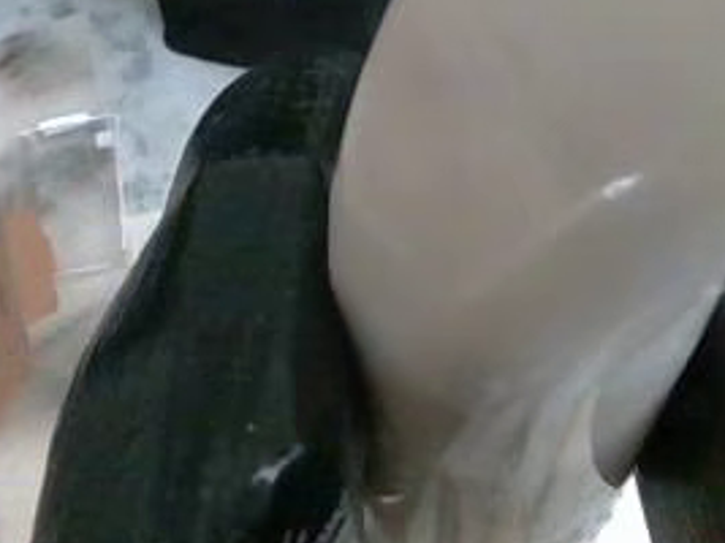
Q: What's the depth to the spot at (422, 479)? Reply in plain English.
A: Measured from the camera, the spot at (422, 479) is 8.1 cm away.
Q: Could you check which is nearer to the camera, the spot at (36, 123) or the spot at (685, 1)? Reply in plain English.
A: Between the spot at (36, 123) and the spot at (685, 1), the one that comes first in depth is the spot at (685, 1).
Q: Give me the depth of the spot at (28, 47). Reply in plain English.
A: The camera depth at the spot at (28, 47) is 109.5 cm.
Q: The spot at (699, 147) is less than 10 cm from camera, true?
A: Yes
